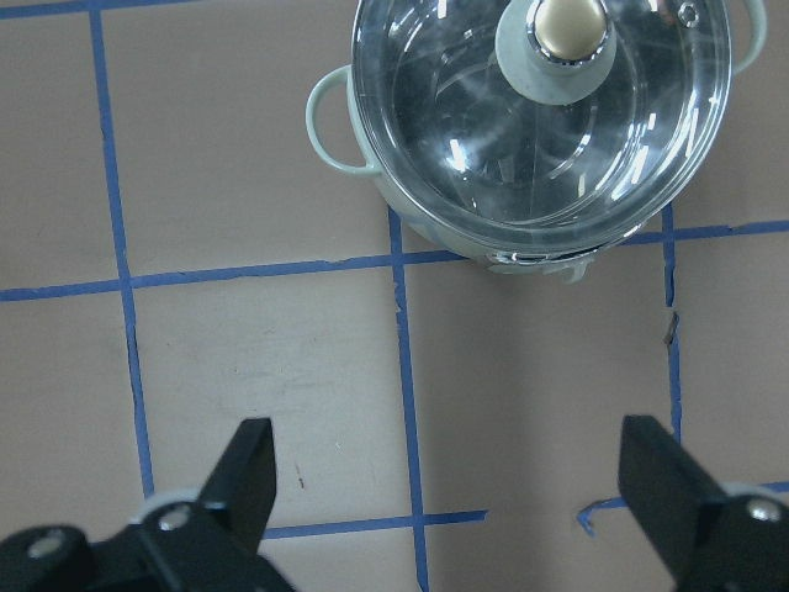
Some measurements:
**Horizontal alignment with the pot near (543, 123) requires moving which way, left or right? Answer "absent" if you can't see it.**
right

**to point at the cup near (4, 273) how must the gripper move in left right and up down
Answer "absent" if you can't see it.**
absent

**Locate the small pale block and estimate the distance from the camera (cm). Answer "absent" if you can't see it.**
absent

